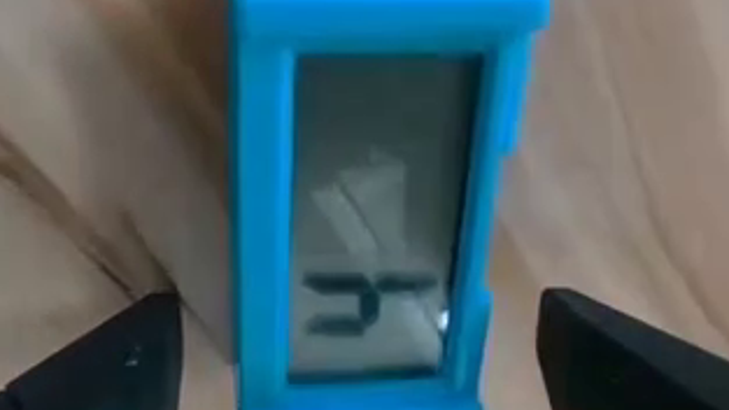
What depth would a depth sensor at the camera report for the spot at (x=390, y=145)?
9 centimeters

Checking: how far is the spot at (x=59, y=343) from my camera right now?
11 centimeters

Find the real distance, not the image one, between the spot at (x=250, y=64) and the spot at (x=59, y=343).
6 centimeters

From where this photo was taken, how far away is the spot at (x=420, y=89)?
9 centimeters

